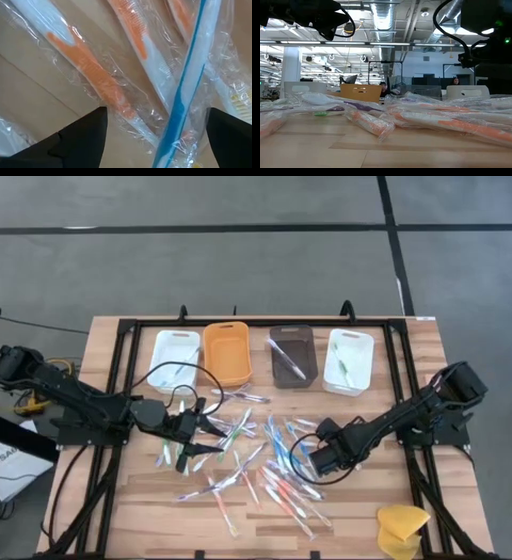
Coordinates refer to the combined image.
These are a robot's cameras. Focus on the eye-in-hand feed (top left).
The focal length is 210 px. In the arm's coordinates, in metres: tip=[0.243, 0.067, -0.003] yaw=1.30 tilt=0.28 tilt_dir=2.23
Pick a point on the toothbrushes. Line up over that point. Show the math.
Toothbrushes: at (189, 86)
Where the gripper would land: (152, 109)
Gap right in the image: about 0.014 m
Gap up in the image: about 0.017 m
Image right, in the arm's axes = (cos(yaw), sin(yaw)) = (cos(1.30), sin(1.30)) = (0.267, 0.964)
Image up, in the arm's axes = (-sin(yaw), cos(yaw)) = (-0.964, 0.267)
Move = gap right * image right + gap up * image up = 0.014 * (0.267, 0.964) + 0.017 * (-0.964, 0.267) = (-0.013, 0.018) m
Target = tip + move = (0.243, 0.067) + (-0.013, 0.018) = (0.230, 0.085) m
Length of the move = sqrt((-0.013)^2 + 0.018^2) = 0.022 m
Lined up before the move (within 0.02 m)? 0.022 >= 0.02, so no
